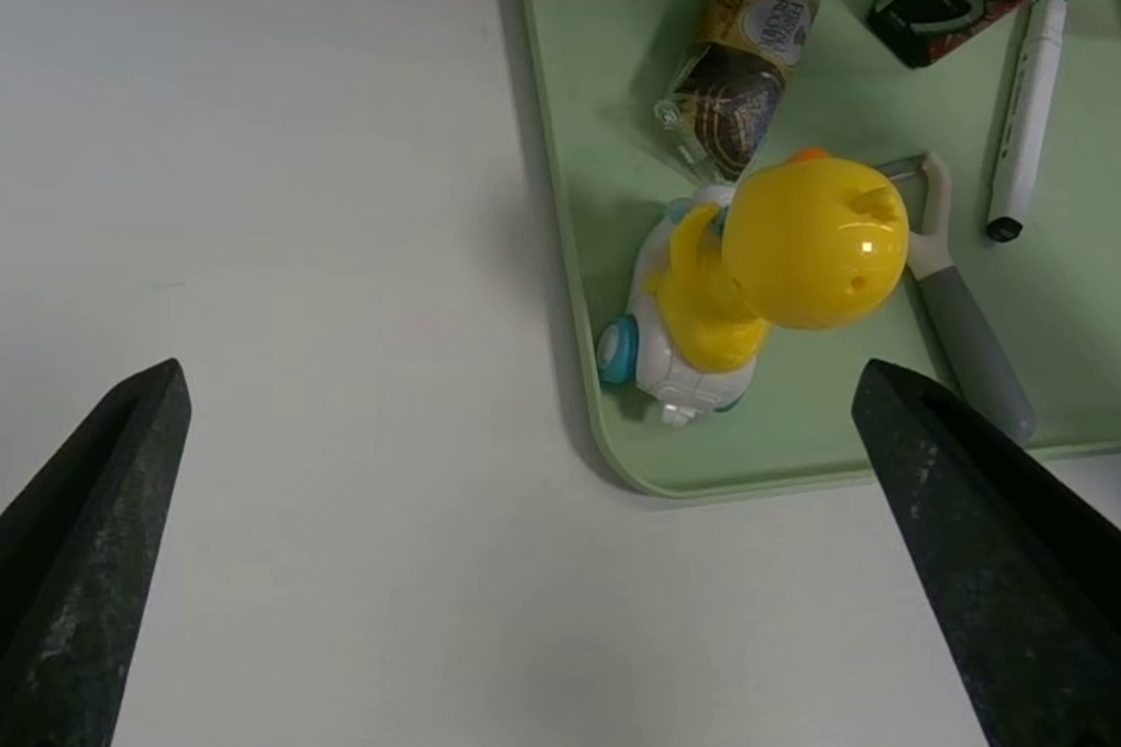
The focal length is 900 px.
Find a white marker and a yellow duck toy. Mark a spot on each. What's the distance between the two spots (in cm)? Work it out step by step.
White marker: pixel (1038, 58), depth ≈ 45.2 cm
Yellow duck toy: pixel (774, 252), depth ≈ 26.4 cm
Gap across the image ≈ 24.6 cm
Depth gap = 45.2 − 26.4 = 18.8 cm
Straight-line distance = √(gap across the image² + depth gap²) = √(24.6² + 18.8²) = 31.0 cm
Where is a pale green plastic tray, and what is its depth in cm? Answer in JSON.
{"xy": [1099, 291], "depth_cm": 45.2}
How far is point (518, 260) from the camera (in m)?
0.35
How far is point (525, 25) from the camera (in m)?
0.38
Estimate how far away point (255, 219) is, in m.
0.32
